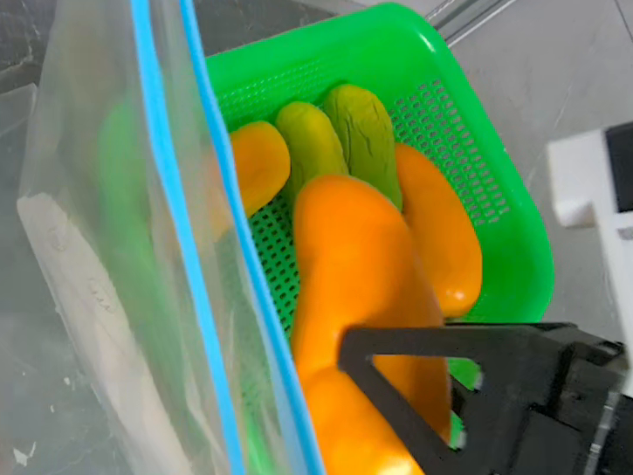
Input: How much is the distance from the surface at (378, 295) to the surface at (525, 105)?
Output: 538 millimetres.
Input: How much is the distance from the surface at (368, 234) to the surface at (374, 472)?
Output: 96 millimetres.
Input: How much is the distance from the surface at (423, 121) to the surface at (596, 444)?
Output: 373 millimetres.
